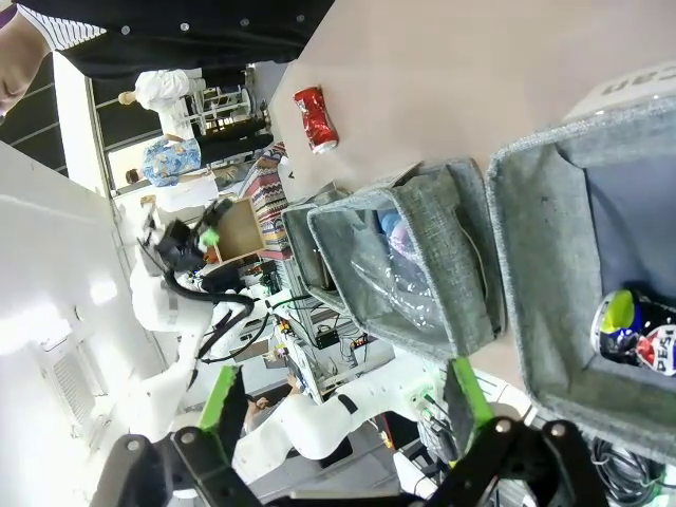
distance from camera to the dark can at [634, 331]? 8.5 inches
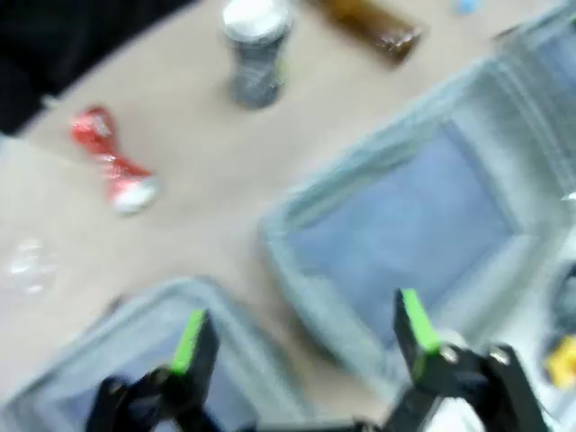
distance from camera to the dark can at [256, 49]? 9.5 inches
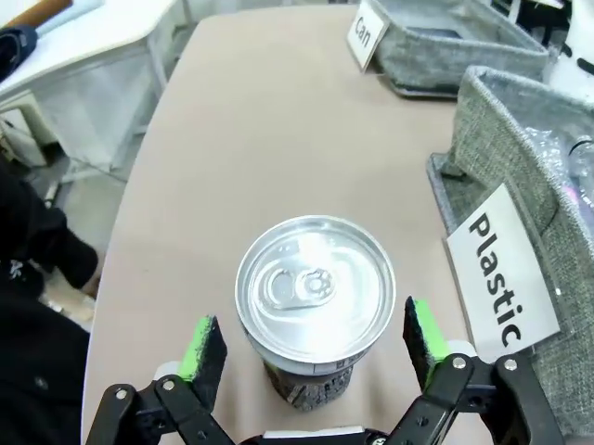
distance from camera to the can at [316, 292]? 4.3 inches
